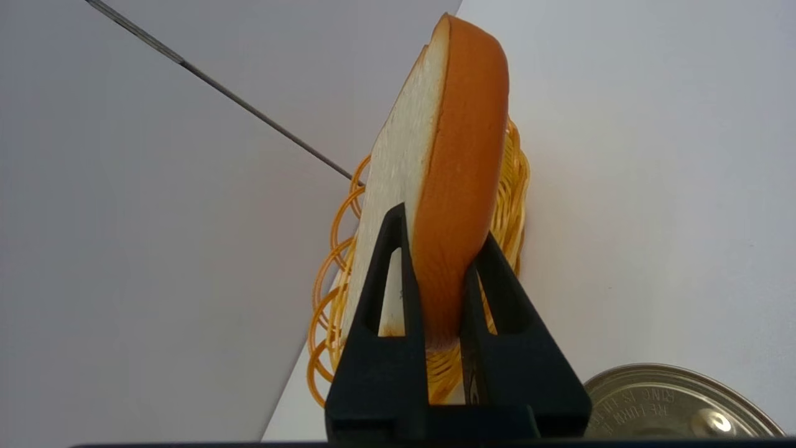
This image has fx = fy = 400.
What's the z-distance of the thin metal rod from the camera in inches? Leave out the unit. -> 8.5
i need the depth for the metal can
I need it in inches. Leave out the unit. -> 5.1
